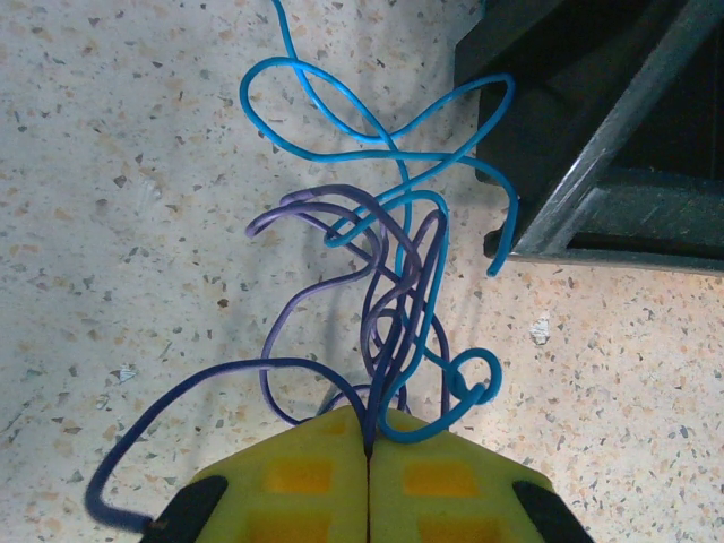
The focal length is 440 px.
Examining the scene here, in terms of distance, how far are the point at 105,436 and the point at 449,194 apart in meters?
0.11

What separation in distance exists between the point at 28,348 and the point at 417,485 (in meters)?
0.09

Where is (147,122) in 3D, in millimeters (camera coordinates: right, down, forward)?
(-53, -37, 108)

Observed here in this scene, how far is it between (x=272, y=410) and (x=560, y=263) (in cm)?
8.3

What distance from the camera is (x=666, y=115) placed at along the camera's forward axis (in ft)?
0.51

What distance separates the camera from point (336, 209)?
0.11 metres

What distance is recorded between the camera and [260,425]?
11.4 centimetres

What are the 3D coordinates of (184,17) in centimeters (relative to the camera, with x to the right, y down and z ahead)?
(-4.5, -6.5, 11.1)

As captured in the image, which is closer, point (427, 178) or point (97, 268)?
point (97, 268)

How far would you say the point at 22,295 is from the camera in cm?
9.9

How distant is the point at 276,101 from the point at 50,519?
0.376 ft

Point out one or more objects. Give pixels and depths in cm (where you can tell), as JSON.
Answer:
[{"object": "cables", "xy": [386, 341]}, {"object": "speckled bench", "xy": [137, 170], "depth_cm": 10.7}]

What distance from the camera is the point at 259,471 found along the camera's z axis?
0.217 feet

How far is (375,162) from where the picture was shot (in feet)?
0.41

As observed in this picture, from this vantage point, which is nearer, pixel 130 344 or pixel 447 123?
pixel 130 344

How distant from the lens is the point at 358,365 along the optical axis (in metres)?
0.12

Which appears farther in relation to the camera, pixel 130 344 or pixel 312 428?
pixel 130 344

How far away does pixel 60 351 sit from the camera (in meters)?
0.10
